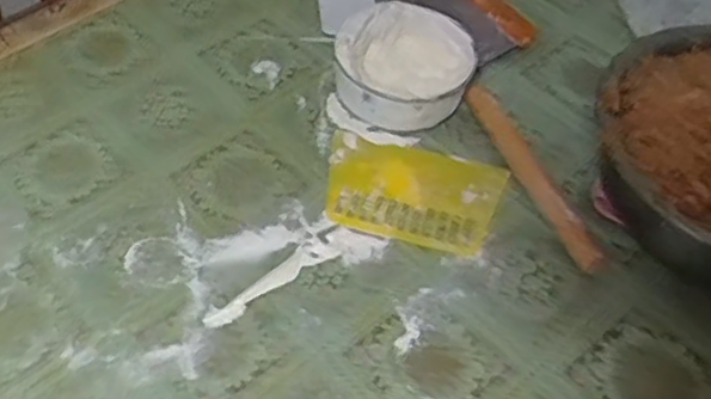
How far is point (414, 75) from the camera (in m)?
0.736
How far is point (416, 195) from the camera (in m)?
0.723
